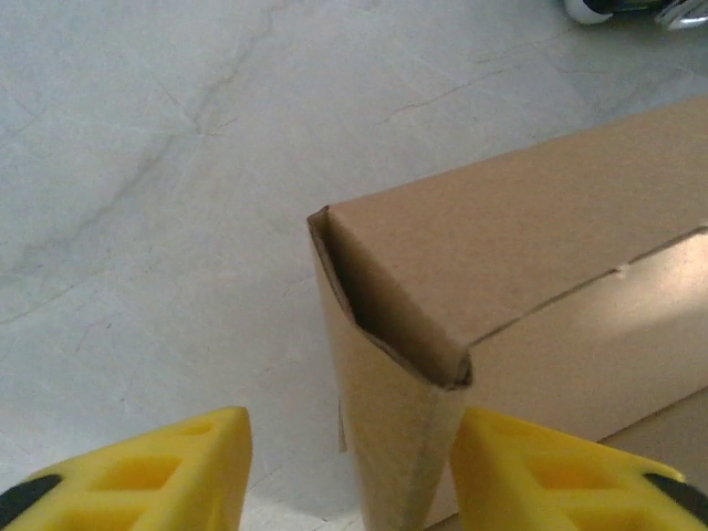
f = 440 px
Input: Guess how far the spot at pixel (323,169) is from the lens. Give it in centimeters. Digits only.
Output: 16.7
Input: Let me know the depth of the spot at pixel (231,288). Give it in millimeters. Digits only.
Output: 156
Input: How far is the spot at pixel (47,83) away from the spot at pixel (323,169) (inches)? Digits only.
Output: 3.9
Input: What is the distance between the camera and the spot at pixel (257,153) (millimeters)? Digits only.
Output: 162
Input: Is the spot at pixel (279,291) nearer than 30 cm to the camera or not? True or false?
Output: true
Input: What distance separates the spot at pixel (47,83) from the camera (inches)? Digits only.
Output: 5.9
